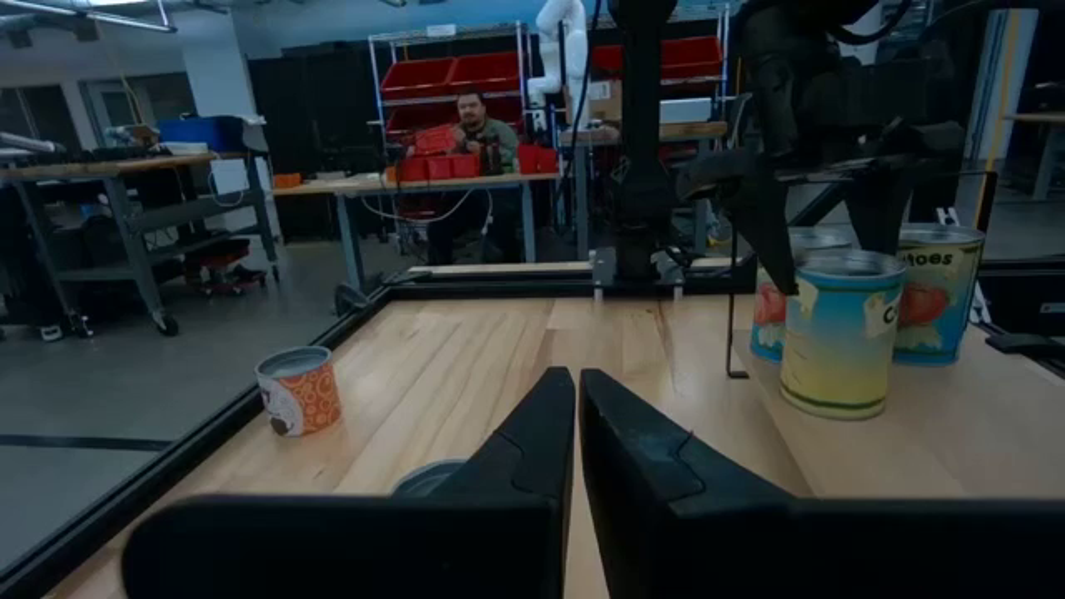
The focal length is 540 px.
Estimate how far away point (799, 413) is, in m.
0.374
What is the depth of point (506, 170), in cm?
309.1
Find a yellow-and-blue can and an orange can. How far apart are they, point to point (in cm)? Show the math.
Yellow-and-blue can: pixel (811, 238), depth ≈ 42.4 cm
Orange can: pixel (297, 381), depth ≈ 47.4 cm
Difference across the image ≈ 44.5 cm
Depth difference = 47.4 - 42.4 = 5.0 cm
Distance = √(difference across the image² + depth difference²) = √(44.5² + 5.0²) = 44.8 cm
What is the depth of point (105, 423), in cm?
249.3
